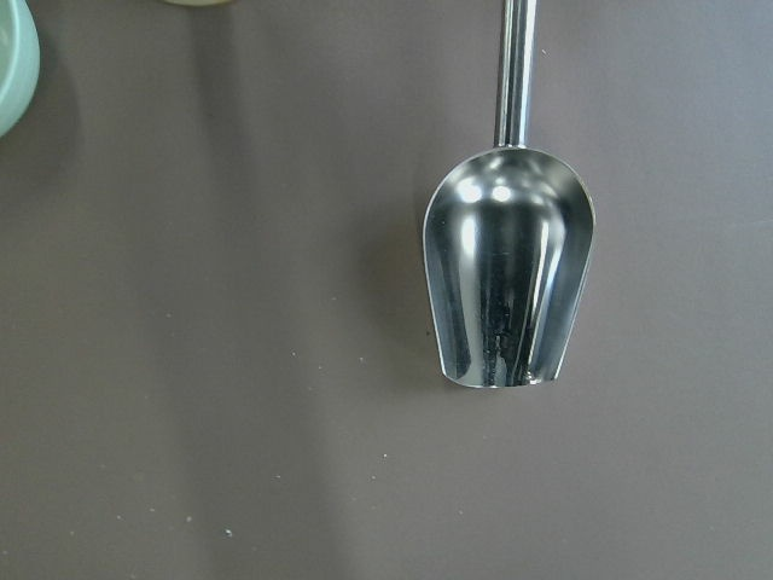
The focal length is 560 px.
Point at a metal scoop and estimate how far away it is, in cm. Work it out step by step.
Location: (509, 220)
Edge pixels: (434, 193), (586, 193)
Span in pixels = 586 − 434 = 152 px
Physical span ≈ 8.4 cm
Distance = focal length × physical span / span in pixels = 560 × 8.4 / 152 = 30.9 cm
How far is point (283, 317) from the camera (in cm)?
35.6
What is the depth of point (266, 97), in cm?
35.1
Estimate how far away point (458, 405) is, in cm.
35.8
